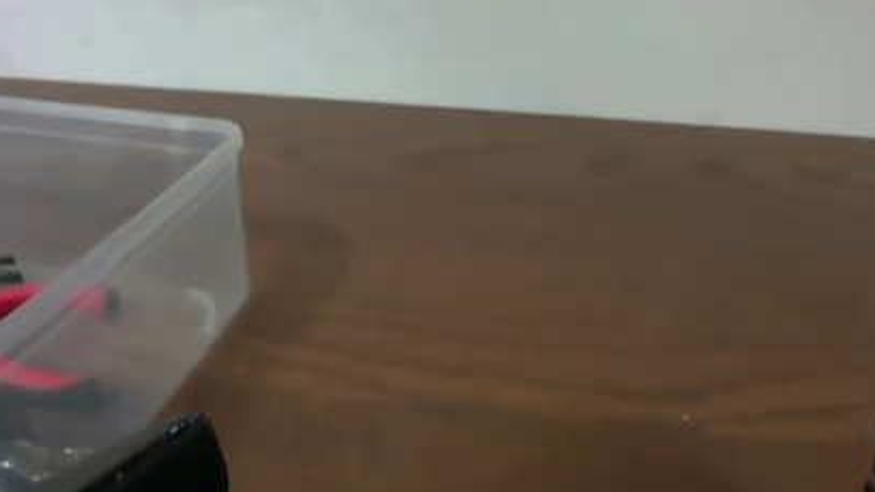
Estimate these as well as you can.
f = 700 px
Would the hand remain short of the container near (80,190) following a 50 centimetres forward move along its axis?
no
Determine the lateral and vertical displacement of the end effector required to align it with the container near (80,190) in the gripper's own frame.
left 24.5 centimetres, then down 7.2 centimetres
